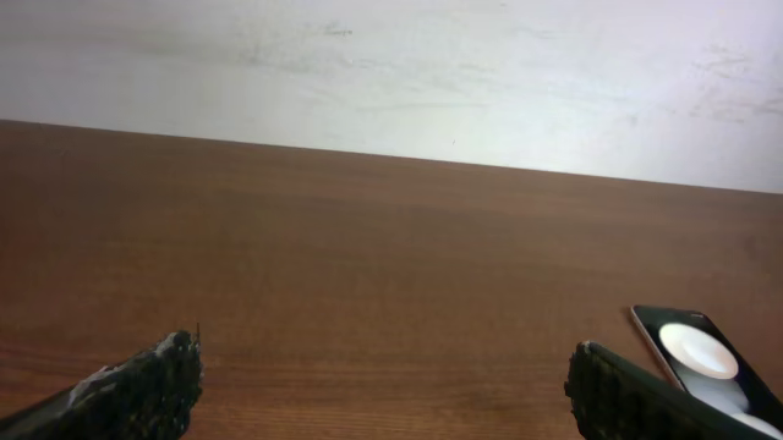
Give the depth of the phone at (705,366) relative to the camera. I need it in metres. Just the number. 0.317
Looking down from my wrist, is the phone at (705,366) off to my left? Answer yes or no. No
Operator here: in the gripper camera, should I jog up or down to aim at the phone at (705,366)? down
